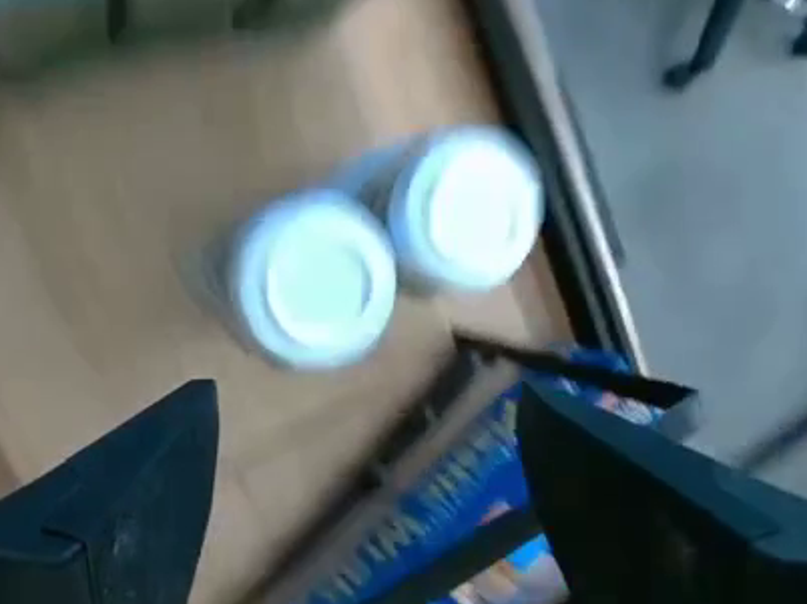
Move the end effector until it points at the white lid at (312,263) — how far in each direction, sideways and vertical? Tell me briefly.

Roughly 1.0 centimetres left and 0.2 centimetres up.

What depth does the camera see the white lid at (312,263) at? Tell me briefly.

17.4 centimetres.

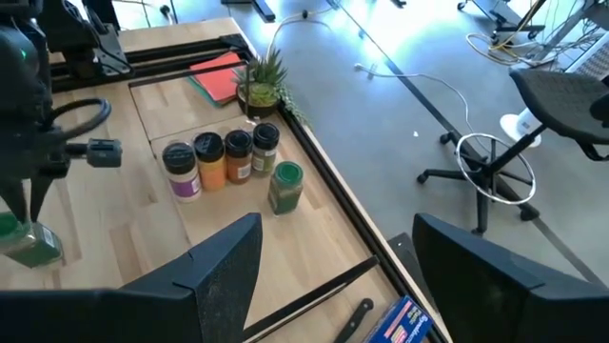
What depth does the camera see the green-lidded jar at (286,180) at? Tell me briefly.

47.1 centimetres.

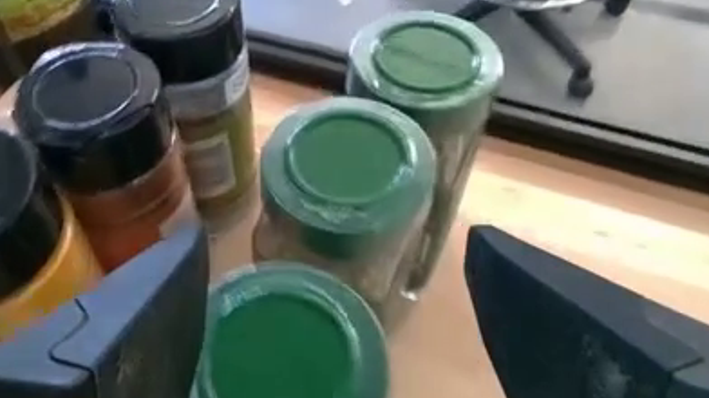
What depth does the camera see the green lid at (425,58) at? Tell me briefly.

17.4 centimetres.

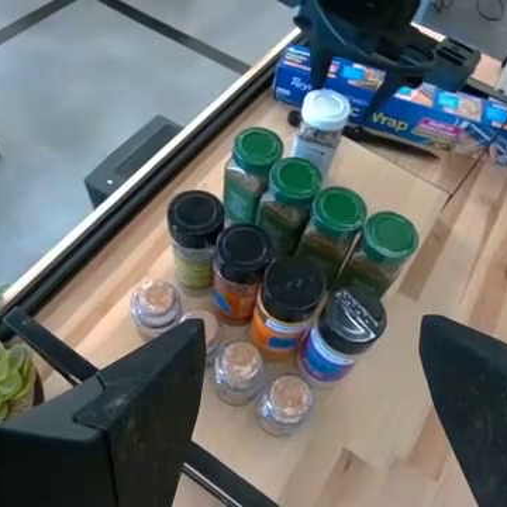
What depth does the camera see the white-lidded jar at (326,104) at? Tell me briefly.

43.0 centimetres.

